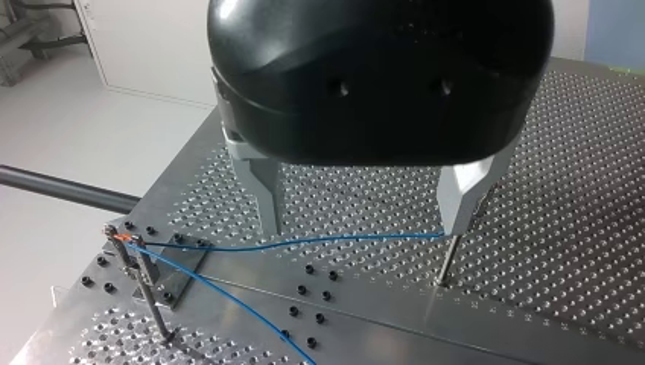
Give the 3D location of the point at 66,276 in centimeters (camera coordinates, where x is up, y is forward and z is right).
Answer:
(-25.1, 140.2, -78.6)

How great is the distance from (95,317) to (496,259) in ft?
1.564

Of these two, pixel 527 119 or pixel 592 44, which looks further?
pixel 592 44

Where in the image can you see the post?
[446,263]

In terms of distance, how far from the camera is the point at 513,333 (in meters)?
0.512

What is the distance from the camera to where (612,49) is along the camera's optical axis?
1.174m

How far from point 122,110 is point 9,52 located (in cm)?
59.5

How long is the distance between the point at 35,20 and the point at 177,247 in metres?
2.077

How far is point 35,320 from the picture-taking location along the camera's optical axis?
1302mm

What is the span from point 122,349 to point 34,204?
136.3cm

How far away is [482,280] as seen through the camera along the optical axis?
56.2 centimetres

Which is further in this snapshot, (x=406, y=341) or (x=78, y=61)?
(x=78, y=61)

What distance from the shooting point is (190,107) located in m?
1.995

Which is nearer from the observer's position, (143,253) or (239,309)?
(143,253)

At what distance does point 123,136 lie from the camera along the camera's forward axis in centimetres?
184.1

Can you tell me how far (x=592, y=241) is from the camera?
24.19 inches

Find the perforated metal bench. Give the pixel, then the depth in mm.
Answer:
(578, 228), 630 mm

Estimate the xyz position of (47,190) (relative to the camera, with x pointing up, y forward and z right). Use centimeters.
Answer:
(0.3, 68.9, -41.3)

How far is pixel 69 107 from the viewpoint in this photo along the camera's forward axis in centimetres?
196.2
